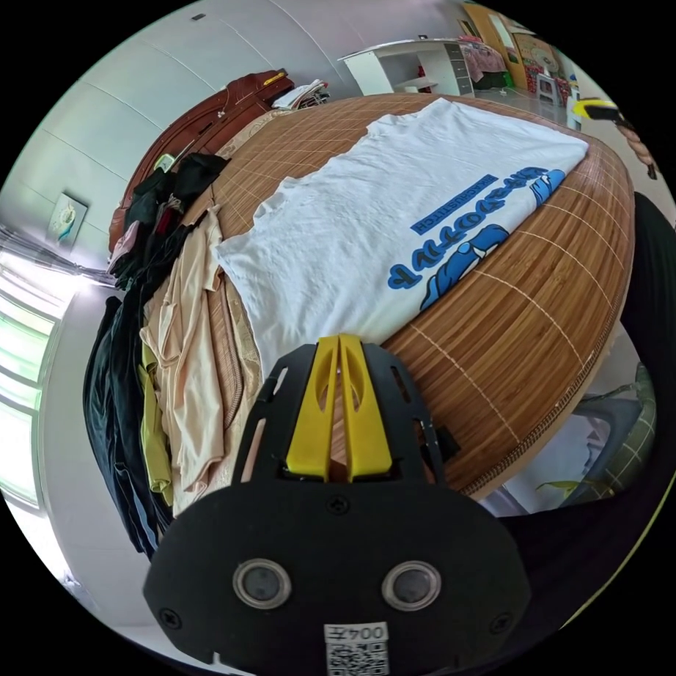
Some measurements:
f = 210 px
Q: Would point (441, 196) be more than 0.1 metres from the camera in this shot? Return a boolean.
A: True
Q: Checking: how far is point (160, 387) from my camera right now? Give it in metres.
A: 0.495 metres
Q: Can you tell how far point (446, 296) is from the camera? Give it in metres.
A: 0.212 metres
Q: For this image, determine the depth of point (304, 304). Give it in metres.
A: 0.324 metres
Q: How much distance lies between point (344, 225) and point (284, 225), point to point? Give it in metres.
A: 0.178 metres
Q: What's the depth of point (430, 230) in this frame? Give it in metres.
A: 0.261 metres
